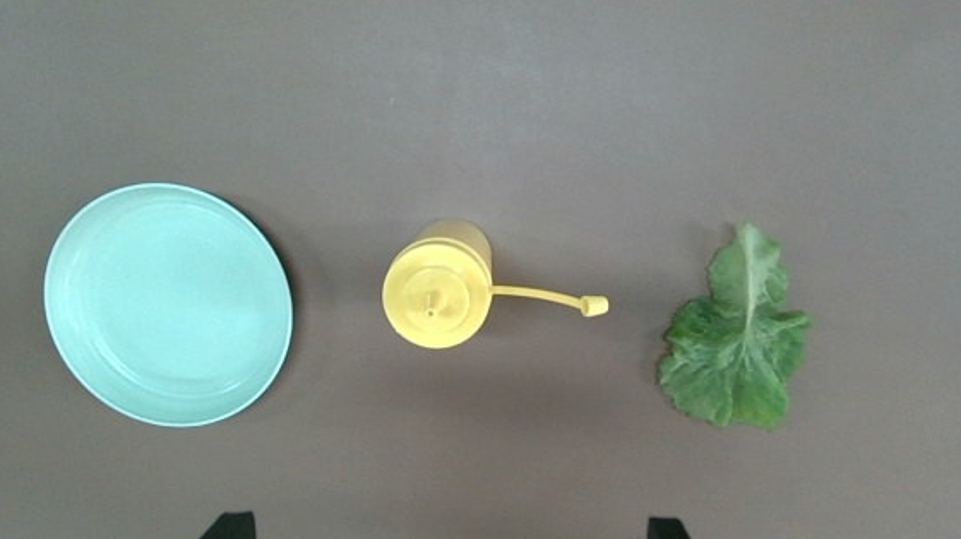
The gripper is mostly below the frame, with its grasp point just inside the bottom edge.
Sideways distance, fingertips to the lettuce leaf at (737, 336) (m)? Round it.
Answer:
0.20 m to the right, roughly.
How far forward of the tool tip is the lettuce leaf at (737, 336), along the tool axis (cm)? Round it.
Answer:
Looks like 36 cm.
